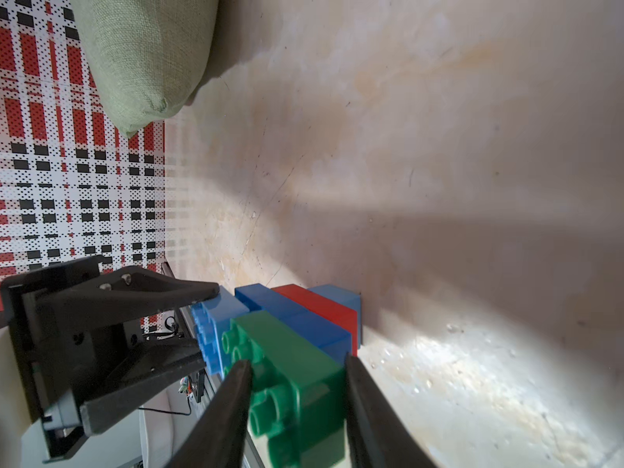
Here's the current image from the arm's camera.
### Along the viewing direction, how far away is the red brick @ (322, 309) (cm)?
About 14cm.

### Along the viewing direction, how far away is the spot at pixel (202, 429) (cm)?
About 6cm.

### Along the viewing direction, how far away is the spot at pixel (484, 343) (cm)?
About 12cm.

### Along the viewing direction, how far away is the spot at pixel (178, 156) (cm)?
About 53cm.

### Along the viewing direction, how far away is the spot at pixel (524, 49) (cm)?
About 10cm.

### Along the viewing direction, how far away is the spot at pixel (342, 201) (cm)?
About 17cm.

